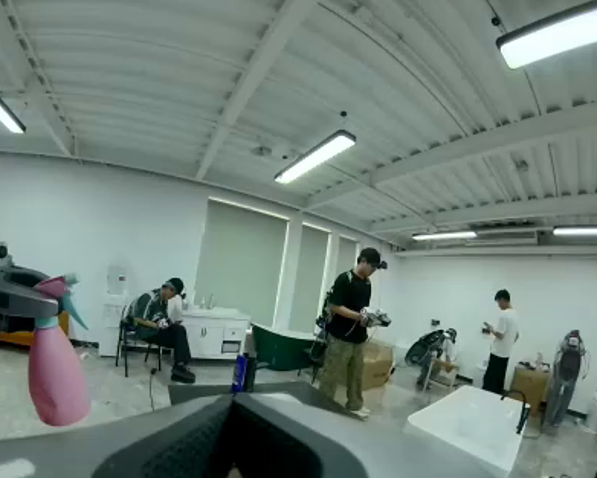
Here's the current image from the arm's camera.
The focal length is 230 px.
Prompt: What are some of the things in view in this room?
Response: People, a spray bottle, ceiling lights, window blinds, a white cabinet, a chair and cardboard boxes.

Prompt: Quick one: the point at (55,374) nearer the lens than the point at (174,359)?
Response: Yes

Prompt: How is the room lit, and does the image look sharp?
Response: The room is brightly lit by ceiling lights, but the image is a bit soft and distorted by the wide-angle lens.

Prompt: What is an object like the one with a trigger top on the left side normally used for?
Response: It is normally used for spraying liquid, such as water or a cleaning product.

